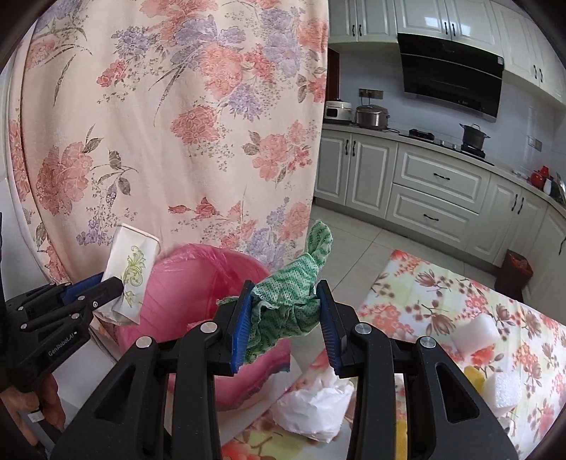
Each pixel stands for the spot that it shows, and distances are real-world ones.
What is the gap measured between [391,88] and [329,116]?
2.309 feet

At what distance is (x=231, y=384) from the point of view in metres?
0.191

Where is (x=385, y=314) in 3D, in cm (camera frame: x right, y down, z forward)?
(16.9, 13.5, 32.1)

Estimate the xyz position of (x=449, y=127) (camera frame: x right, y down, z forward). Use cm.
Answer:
(144.0, -92.7, 133.3)

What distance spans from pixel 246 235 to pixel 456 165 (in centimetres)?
147.5

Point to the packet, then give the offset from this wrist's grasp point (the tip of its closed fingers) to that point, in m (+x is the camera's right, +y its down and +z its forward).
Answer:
(129, 269), offset (-0.146, -0.003, 0.036)

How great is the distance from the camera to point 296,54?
39.4cm

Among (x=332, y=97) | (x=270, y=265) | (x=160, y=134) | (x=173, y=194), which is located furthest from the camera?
(x=332, y=97)

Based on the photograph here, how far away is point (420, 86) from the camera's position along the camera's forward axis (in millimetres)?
1274

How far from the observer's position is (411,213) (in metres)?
1.472

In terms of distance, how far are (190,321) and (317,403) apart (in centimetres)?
32.4

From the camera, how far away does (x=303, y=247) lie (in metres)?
0.718

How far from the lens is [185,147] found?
0.317 m

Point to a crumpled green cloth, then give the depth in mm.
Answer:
[290,301], 105 mm

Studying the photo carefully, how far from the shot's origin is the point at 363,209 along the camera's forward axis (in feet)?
5.767

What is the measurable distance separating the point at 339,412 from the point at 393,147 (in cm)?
162.8

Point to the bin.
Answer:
[191,290]

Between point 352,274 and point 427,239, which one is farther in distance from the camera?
point 427,239

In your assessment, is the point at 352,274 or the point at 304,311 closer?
the point at 304,311

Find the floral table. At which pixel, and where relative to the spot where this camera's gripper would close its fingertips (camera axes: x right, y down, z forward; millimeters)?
(442, 304), offset (300, 98, 190)

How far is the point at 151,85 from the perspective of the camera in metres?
0.229
